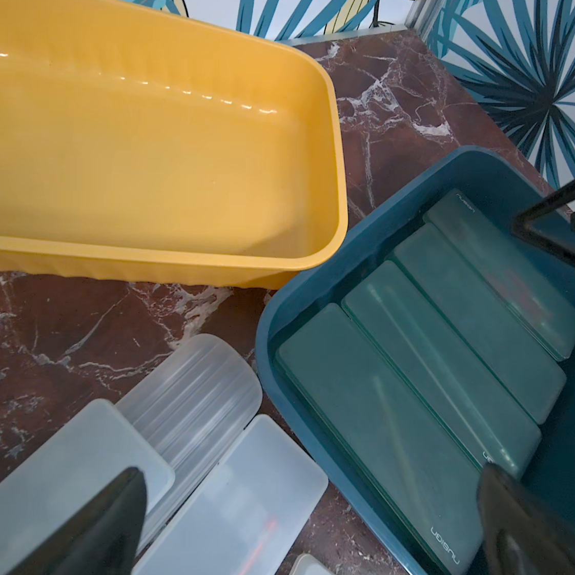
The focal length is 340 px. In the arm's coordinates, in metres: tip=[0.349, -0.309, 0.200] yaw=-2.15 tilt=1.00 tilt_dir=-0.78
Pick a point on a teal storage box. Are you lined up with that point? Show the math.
Teal storage box: at (272, 317)
Where the gripper would land if lowered straight down: (238, 482)
Error right in the picture ≈ 0.008 m
Error up in the picture ≈ 0.094 m
Picture right, in the arm's axes = (cos(yaw), sin(yaw)) = (cos(-2.15), sin(-2.15)) = (-0.547, -0.837)
Picture up, in the arm's axes = (-sin(yaw), cos(yaw)) = (0.837, -0.547)
Move = error right * picture right + error up * picture up = 0.008 * (-0.547, -0.837) + 0.094 * (0.837, -0.547) = (0.074, -0.058) m
New position = tip + move = (0.349, -0.309) + (0.074, -0.058) = (0.423, -0.367) m
Length of the move = sqrt(0.074^2 + (-0.058)^2) = 0.094 m
Lined up (within 0.02 m)? 0.094 >= 0.02, so no
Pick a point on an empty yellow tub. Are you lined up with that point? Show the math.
Empty yellow tub: at (85, 164)
Where the gripper would land if lowered straight down: (238, 482)
Error right in the picture ≈ -0.160 m
Error up in the picture ≈ 0.239 m
Picture right, in the arm's axes = (cos(yaw), sin(yaw)) = (cos(-2.15), sin(-2.15)) = (-0.547, -0.837)
Picture up, in the arm's axes = (-sin(yaw), cos(yaw)) = (0.837, -0.547)
Move = error right * picture right + error up * picture up = -0.160 * (-0.547, -0.837) + 0.239 * (0.837, -0.547) = (0.288, 0.003) m
New position = tip + move = (0.349, -0.309) + (0.288, 0.003) = (0.637, -0.306) m
Length of the move = sqrt(0.288^2 + 0.003^2) = 0.288 m
Lined up (within 0.02 m)? 0.288 >= 0.02, so no
